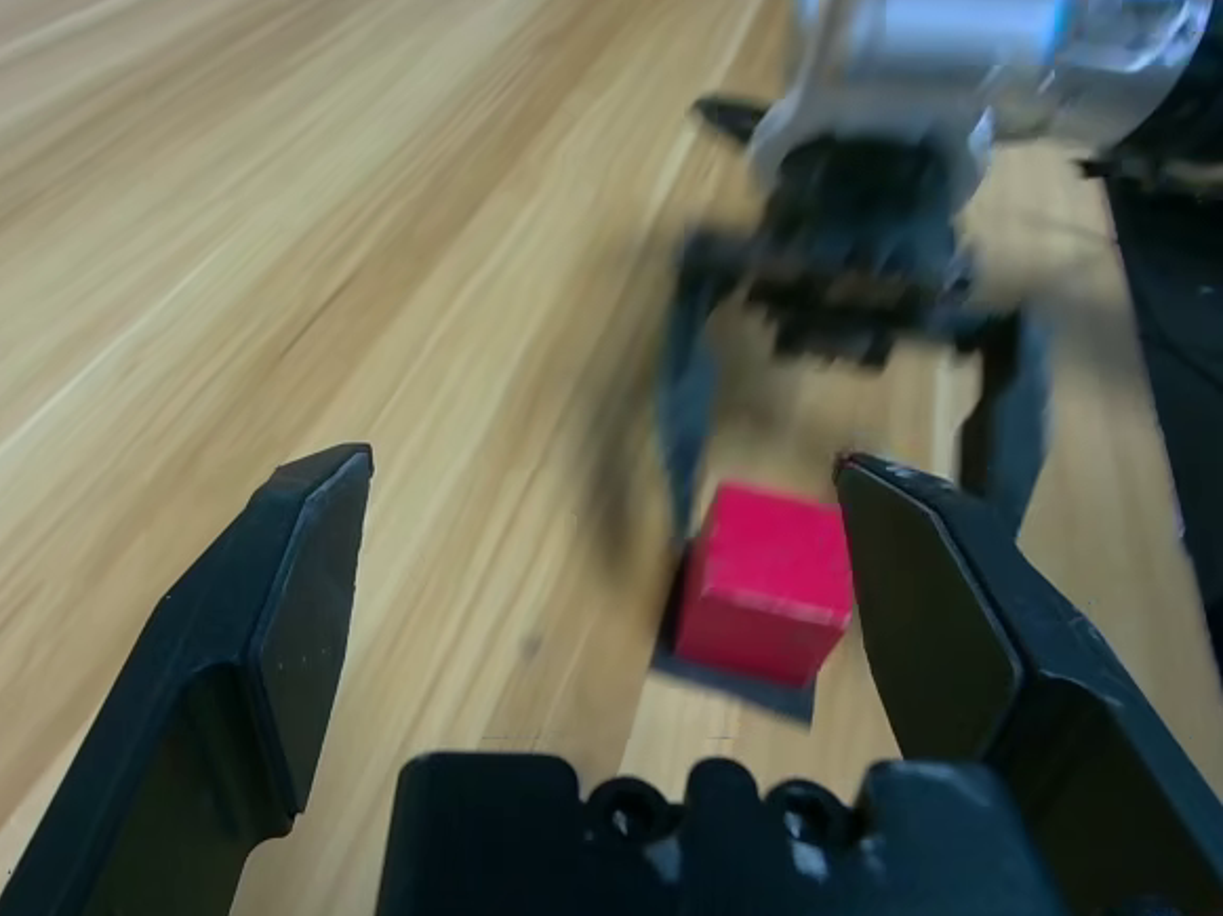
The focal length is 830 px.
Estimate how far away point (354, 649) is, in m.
0.245
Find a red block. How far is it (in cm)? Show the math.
Pixel: (769, 580)
Endpoints: (749, 674), (790, 500)
Apparent size = √((790 − 749)² + (674 − 500)²) = 179 px
Actual size ≈ 5.3 cm
Distance = focal length × actual size ÷ apparent size = 830 × 5.3 ÷ 179 = 24.6 cm
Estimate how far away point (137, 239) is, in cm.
37.0
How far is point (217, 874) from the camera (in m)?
0.077
